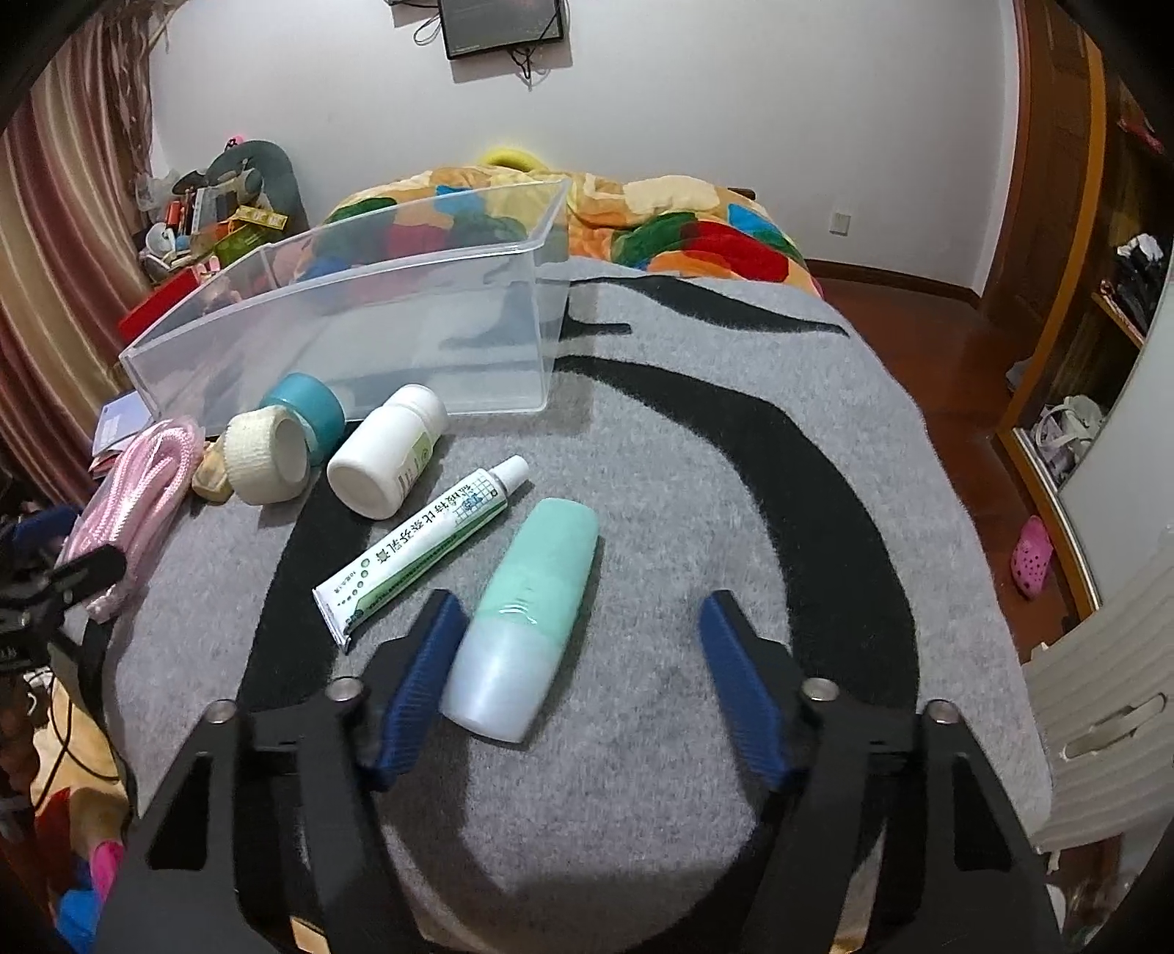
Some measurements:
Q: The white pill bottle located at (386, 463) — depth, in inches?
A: approximately 5.5 inches
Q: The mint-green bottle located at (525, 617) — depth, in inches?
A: approximately 4.0 inches
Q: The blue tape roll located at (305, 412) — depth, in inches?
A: approximately 6.3 inches
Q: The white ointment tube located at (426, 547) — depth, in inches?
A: approximately 5.1 inches
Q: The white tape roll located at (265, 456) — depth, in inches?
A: approximately 5.5 inches
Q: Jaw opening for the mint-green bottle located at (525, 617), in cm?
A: approximately 2.4 centimetres
